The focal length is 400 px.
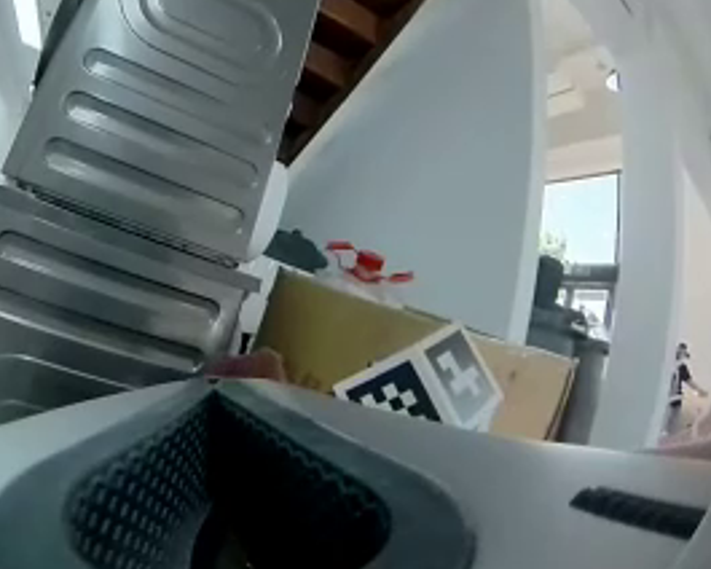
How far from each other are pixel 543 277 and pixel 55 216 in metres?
1.653

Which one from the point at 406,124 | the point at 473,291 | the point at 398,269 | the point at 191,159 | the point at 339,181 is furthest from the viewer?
the point at 339,181

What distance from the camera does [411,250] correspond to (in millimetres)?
1596

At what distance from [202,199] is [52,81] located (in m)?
0.351

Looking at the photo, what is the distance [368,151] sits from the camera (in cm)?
195.6

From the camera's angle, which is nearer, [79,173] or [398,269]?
[79,173]

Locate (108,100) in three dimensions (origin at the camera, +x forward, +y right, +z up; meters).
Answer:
(0.554, -0.413, 0.312)

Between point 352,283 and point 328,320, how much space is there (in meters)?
0.103

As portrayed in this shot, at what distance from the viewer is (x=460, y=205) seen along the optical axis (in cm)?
147.0

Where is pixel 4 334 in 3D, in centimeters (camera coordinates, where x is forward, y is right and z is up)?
(49.9, -54.6, -11.4)

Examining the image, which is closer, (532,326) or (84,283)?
(84,283)

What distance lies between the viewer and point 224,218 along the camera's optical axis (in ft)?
2.358

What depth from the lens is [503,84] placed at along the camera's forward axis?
1.411m

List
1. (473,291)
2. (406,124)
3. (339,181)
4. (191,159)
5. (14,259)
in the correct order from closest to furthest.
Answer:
(14,259) → (191,159) → (473,291) → (406,124) → (339,181)

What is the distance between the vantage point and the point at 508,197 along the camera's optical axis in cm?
132.5

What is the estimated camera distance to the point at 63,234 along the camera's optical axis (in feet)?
1.772

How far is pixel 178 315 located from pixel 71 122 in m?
0.398

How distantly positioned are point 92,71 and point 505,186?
1245 millimetres

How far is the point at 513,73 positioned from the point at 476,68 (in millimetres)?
199

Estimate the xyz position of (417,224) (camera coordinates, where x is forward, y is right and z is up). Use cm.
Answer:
(161.0, 24.0, 22.5)

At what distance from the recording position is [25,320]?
51.9cm

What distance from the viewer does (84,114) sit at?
1.741 ft

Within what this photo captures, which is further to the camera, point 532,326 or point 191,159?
point 532,326
